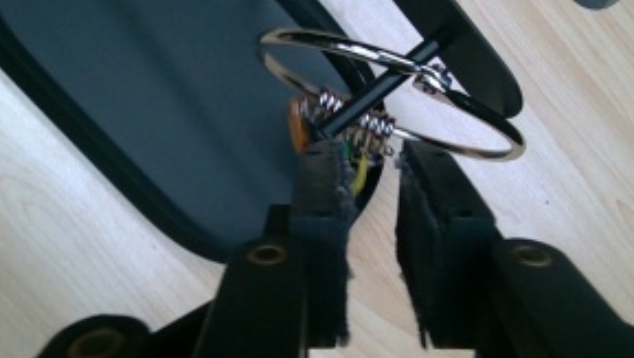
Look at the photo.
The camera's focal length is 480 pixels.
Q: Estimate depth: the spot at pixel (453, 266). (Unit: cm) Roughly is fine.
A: 8 cm
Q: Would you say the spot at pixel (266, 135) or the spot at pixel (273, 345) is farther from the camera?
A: the spot at pixel (266, 135)
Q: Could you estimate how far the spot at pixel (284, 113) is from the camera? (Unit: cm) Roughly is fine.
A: 30 cm
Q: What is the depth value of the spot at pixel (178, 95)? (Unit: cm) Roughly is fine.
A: 29 cm
